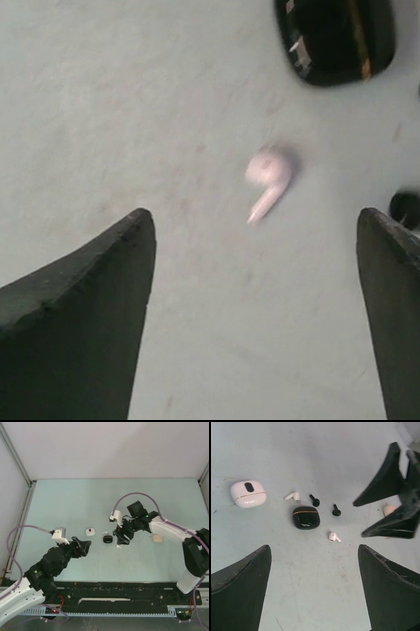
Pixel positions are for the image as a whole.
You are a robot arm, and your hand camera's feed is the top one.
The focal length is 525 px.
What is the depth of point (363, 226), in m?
0.14
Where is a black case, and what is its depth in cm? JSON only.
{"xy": [336, 13], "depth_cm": 19.3}
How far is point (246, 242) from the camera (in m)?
0.23
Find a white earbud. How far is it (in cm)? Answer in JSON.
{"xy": [269, 179], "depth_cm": 21.6}
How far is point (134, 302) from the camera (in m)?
0.12
